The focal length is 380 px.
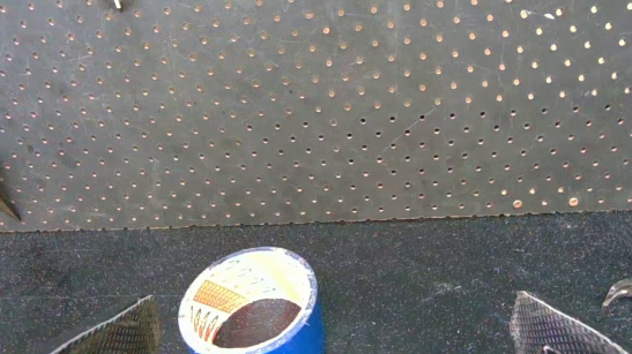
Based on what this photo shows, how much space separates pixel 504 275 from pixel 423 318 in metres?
0.081

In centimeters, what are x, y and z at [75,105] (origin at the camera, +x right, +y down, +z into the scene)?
(-22.3, -6.7, 36.3)

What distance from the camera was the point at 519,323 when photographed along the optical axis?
0.092m

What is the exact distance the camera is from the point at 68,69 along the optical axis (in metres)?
0.349

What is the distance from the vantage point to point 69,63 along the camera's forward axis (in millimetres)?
347

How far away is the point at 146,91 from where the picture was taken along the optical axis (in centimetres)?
34.8

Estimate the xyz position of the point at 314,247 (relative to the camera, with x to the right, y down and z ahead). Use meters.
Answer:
(0.000, 0.066, 0.355)

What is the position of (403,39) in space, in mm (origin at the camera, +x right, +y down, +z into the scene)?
(71, -110, 301)

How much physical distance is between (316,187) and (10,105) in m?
0.298

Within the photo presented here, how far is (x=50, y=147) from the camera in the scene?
0.386 metres

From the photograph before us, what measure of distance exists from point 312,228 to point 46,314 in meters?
0.236

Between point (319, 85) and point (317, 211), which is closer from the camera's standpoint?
point (319, 85)

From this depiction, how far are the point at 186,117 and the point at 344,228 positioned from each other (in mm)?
183

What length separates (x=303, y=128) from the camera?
1.132 ft

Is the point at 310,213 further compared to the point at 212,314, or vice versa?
the point at 310,213

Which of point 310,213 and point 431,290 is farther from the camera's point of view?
point 310,213

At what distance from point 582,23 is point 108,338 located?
0.352 m

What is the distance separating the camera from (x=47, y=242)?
41.4 cm

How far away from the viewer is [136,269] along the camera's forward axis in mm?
358

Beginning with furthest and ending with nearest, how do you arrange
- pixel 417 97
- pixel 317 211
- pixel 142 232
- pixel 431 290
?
pixel 142 232 → pixel 317 211 → pixel 417 97 → pixel 431 290

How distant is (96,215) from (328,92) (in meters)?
0.284

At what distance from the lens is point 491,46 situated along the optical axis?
0.295 meters

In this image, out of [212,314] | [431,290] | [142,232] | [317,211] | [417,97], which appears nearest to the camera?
[212,314]
